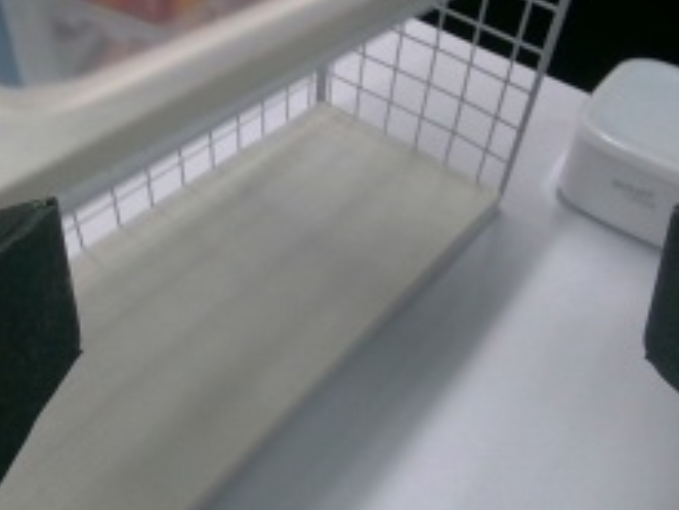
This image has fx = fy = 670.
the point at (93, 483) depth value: 27.9 cm
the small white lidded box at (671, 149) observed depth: 40.7 cm
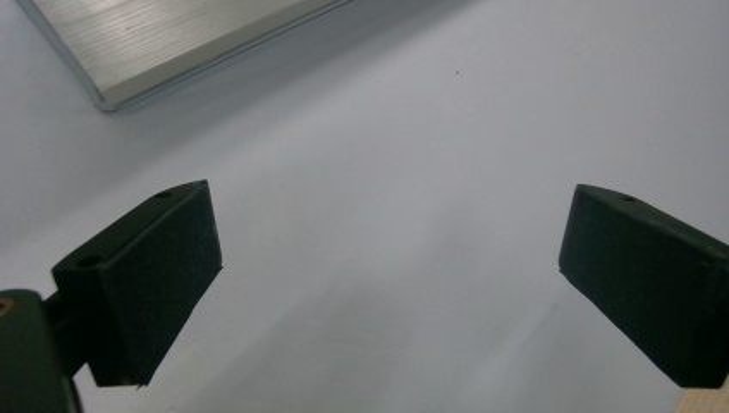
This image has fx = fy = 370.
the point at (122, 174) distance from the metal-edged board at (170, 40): 8.0 cm
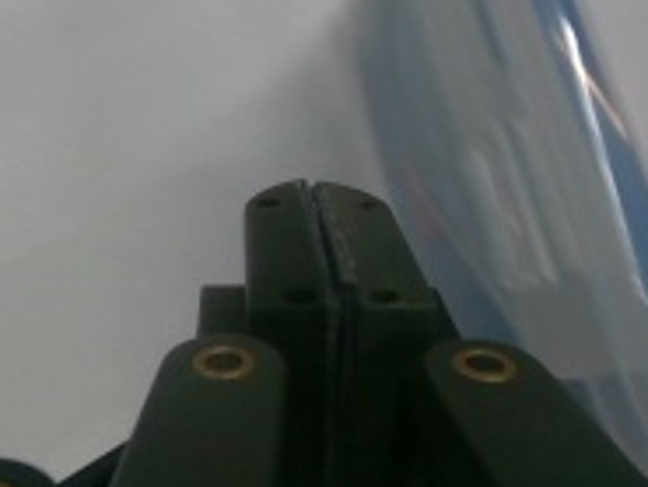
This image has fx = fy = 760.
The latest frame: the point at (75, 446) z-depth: 12.2 cm
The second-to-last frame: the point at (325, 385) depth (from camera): 12.3 cm
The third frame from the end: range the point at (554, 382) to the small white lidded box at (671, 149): 16.5 cm
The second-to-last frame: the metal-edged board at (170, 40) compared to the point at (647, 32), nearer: the metal-edged board at (170, 40)
